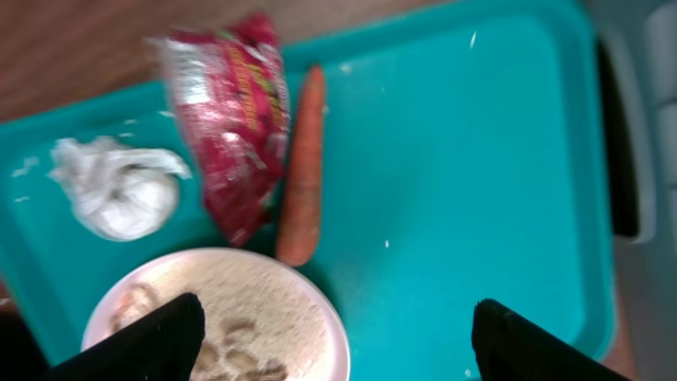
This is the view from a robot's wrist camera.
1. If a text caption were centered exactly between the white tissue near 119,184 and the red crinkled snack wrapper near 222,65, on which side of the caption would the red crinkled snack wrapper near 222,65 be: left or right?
right
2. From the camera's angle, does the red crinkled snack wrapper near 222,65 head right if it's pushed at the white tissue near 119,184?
no
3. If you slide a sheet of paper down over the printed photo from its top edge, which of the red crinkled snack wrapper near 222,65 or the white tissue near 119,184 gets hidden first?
the red crinkled snack wrapper
